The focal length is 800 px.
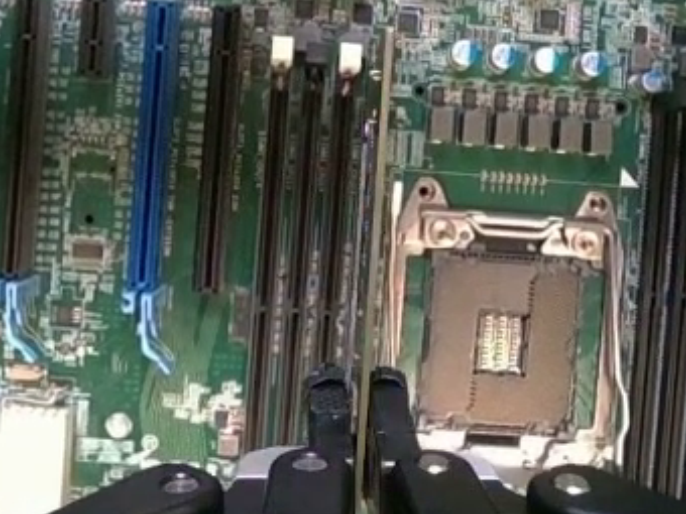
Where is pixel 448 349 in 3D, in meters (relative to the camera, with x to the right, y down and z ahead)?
(0.034, 0.029, 0.264)

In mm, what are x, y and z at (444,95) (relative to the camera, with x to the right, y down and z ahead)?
(33, -53, 256)

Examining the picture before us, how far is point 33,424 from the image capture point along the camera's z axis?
0.817ft

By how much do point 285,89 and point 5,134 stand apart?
0.09 metres

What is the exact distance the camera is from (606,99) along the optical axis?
26.2cm

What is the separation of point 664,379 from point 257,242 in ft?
0.46

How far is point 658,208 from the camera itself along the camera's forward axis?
264mm

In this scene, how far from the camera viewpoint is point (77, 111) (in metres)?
0.25

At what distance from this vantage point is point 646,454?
0.896 ft

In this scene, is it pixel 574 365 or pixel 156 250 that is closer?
pixel 156 250

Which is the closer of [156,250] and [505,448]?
[156,250]

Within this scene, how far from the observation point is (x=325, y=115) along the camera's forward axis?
25.3 centimetres

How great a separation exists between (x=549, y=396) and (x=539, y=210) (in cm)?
6.1

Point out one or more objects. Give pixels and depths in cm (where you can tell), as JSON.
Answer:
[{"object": "green motherboard", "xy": [101, 210], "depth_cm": 25.1}, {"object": "ram", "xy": [378, 190]}]

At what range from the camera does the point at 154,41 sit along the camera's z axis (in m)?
0.24

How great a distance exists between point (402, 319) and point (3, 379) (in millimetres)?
130

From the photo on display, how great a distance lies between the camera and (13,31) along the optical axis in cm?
24.1
